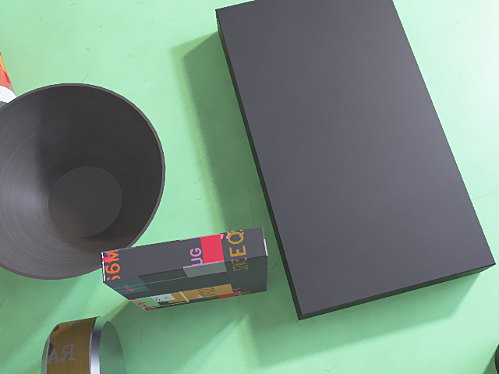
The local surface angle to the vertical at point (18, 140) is 34 degrees.
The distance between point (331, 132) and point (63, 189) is 8 in.
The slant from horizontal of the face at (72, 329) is 53 degrees.
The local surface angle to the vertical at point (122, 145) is 38 degrees.
